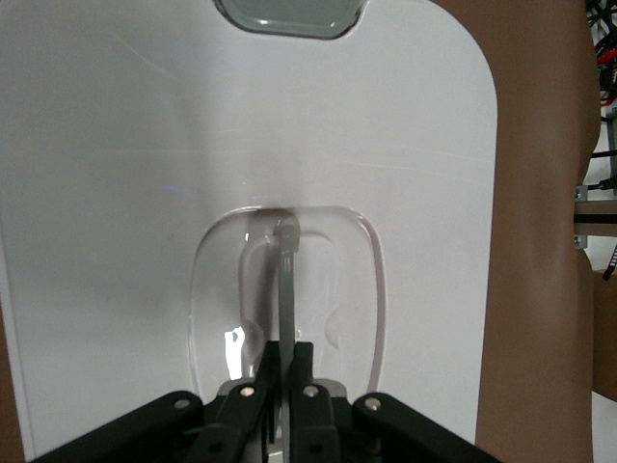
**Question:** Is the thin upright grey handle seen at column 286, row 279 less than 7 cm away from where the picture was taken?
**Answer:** No.

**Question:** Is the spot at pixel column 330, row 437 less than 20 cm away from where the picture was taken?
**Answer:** Yes.

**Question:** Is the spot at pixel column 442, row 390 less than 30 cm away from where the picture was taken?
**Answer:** Yes.

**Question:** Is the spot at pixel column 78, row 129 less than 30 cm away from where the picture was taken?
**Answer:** Yes.

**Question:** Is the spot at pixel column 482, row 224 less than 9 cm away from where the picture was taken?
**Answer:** No.

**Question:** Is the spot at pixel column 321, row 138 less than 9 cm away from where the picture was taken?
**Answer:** No.

